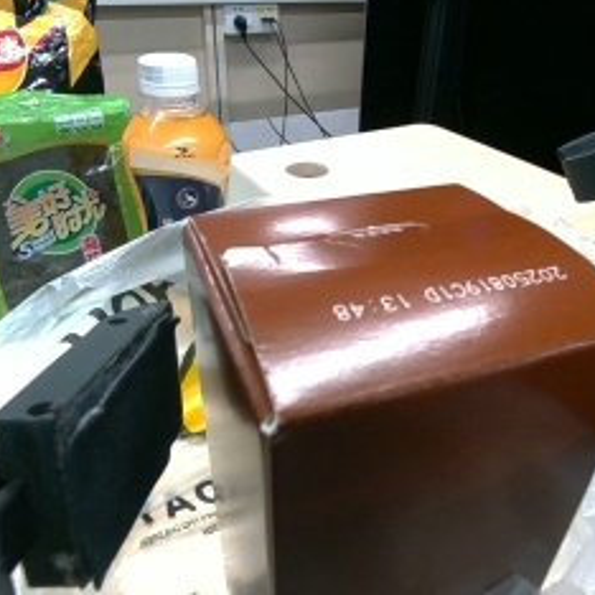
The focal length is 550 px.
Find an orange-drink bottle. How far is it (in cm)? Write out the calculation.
Pixel: (179, 146)
Edge pixels: (125, 149), (214, 119)
Span in pixels = sqrt((214 - 125)**2 + (149 - 119)**2) = 94 px
True span ~ 5.0 cm
Distance = focal length * true span / span in pixels = 550 * 5.0 / 94 = 29.3 cm
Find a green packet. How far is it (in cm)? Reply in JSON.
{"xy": [29, 156], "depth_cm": 31.8}
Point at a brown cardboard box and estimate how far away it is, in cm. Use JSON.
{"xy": [425, 347], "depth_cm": 6.5}
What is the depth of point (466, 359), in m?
0.06
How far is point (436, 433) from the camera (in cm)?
6.7
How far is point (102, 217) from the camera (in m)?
0.35
